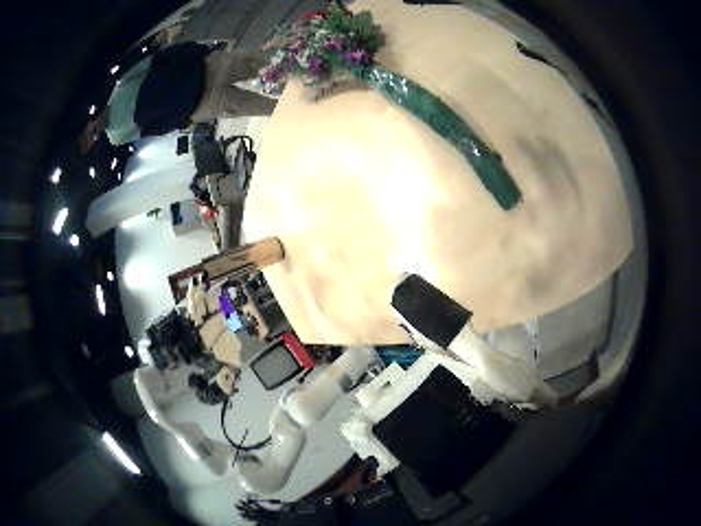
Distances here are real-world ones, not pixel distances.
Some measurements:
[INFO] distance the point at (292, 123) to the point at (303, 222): 0.29 m.
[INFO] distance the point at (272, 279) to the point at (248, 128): 2.75 m.
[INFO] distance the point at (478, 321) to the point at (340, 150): 0.42 m.
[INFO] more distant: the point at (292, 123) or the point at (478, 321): The point at (292, 123).
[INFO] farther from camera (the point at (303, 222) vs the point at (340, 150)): The point at (303, 222).
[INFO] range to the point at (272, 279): 0.79 m.
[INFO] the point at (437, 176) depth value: 0.22 m.
